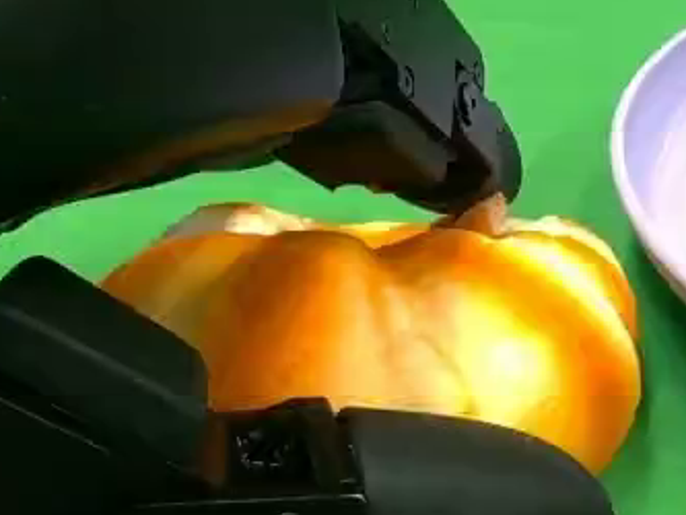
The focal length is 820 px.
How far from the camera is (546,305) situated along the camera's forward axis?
0.121 metres

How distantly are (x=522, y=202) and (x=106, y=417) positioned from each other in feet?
0.516

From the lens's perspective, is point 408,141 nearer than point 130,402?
No

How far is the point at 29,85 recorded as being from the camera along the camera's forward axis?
0.207 ft

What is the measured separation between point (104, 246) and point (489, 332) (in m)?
0.154

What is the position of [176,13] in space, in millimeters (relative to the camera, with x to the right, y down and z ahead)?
(-14, -21, 72)

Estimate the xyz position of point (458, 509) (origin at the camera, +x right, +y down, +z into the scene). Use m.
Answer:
(0.012, 0.027, 0.085)

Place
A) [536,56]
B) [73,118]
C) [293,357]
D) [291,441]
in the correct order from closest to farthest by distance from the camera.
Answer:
[73,118], [291,441], [293,357], [536,56]

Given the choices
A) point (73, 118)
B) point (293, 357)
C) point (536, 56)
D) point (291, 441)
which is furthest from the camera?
point (536, 56)

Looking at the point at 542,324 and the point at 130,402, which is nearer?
the point at 130,402

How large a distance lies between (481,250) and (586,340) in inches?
0.83

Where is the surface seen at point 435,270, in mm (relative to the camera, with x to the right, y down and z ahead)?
(14, 2, 124)

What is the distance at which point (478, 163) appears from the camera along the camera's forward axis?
14.3 cm

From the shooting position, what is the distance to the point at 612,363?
122mm

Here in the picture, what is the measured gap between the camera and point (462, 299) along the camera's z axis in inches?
4.73

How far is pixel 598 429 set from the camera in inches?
4.77

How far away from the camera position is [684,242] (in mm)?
174

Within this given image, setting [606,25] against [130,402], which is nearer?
[130,402]

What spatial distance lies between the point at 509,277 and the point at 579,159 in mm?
117

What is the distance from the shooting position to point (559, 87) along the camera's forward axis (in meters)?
0.271

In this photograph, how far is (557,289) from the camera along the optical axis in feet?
0.406

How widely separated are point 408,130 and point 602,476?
68mm
